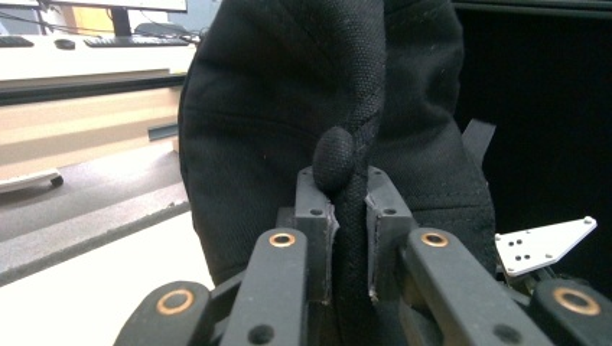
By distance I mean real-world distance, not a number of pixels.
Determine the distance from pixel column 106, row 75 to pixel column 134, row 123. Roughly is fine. Measured in 3D, the distance from pixel column 106, row 75 to pixel column 134, row 123 is 0.3 m.
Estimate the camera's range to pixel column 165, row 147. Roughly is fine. Pixel column 165, row 147 sits 2.2 m from the camera.
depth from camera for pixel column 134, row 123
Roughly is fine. Measured from the camera, pixel column 134, row 123 is 1.4 m away.
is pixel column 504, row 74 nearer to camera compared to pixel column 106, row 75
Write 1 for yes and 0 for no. 1
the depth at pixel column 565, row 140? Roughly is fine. From the lens, pixel column 565, row 140 is about 0.9 m away.
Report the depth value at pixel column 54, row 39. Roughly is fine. Pixel column 54, row 39 lies at roughly 1.3 m from the camera.
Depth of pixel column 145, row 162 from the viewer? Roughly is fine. From the lens, pixel column 145, row 162 is about 2.0 m away.
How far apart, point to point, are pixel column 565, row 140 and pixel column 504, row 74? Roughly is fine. The Euclidean distance from pixel column 565, row 140 to pixel column 504, row 74 measures 0.3 m.
